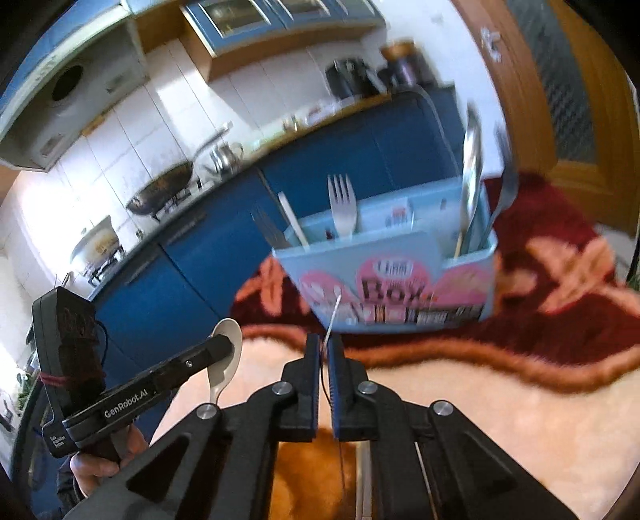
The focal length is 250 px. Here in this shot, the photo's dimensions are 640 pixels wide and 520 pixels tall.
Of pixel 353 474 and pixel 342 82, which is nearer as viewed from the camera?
pixel 353 474

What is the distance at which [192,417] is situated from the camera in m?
0.062

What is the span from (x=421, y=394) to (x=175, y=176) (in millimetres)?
922

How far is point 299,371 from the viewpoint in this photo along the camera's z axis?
97 millimetres

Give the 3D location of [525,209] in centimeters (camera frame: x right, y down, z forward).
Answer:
(29.0, -9.8, 24.8)

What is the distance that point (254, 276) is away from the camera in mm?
461

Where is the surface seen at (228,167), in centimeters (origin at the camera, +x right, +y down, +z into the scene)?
(-42.8, -51.1, 99.4)

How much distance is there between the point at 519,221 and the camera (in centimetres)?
23.9

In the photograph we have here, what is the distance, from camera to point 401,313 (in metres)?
0.209

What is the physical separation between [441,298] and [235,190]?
673mm

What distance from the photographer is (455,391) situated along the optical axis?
0.151 m

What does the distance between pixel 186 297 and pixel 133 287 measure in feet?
0.616

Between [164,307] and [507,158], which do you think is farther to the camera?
[164,307]

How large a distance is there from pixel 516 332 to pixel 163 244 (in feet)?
2.628

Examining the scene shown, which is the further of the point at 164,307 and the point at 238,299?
the point at 164,307

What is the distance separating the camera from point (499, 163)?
1.066 metres

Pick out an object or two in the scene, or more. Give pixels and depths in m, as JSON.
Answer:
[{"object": "light blue plastic box", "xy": [399, 256], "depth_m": 0.171}, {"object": "white spoon", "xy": [226, 360], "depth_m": 0.177}, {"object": "wall tiles", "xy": [132, 136], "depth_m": 0.776}]

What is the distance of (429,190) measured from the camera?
189mm
